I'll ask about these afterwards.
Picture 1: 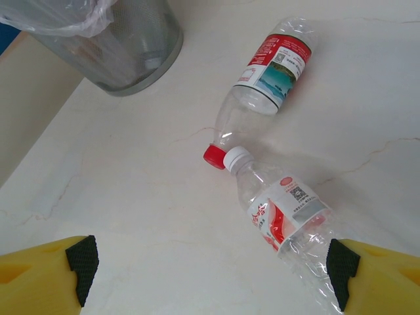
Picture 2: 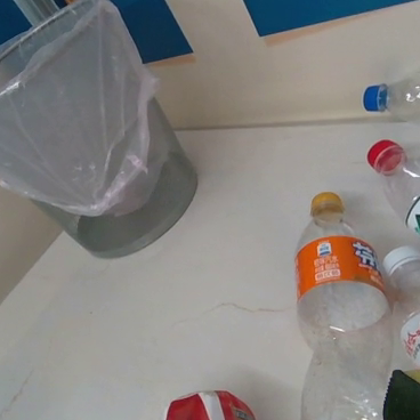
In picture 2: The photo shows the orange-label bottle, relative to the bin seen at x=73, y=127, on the right.
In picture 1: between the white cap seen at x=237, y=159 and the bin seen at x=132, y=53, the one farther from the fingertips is the bin.
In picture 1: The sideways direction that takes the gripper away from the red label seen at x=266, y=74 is left.
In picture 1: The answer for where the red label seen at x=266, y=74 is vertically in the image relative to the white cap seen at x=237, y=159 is up.
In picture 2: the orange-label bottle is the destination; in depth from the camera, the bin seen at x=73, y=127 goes closer
